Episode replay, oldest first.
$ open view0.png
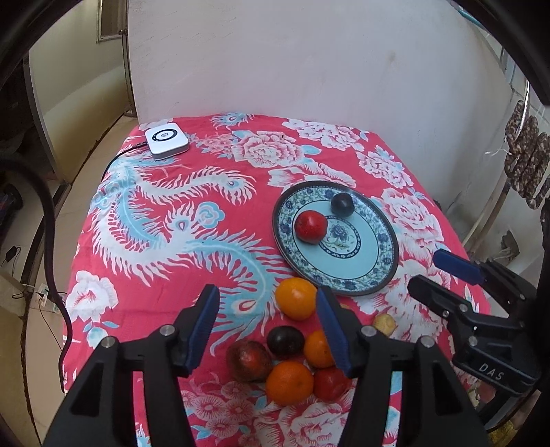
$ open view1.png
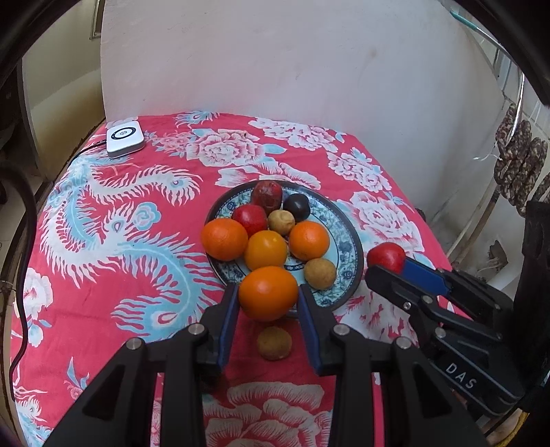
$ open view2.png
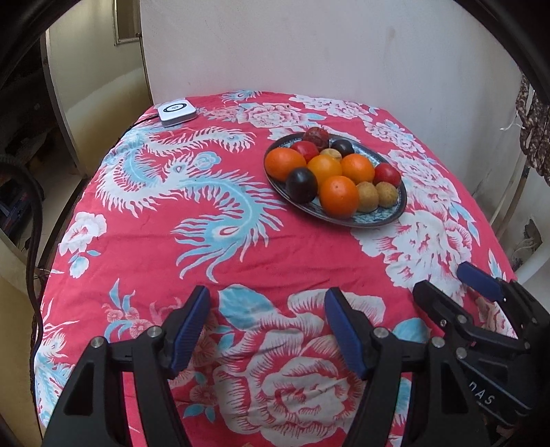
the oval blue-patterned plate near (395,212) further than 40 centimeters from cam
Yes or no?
No
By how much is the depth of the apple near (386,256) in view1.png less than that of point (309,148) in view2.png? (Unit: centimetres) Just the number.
5.0
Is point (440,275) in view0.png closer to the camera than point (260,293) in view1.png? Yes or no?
No
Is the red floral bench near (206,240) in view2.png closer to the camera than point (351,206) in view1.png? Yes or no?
Yes
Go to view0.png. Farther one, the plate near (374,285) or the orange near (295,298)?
plate
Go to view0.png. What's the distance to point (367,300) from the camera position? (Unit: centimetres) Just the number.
18.0
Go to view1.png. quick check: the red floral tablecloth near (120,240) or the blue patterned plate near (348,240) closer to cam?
red floral tablecloth
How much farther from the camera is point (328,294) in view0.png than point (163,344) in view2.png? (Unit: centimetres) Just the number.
3.6
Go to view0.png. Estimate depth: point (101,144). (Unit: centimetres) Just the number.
125.0
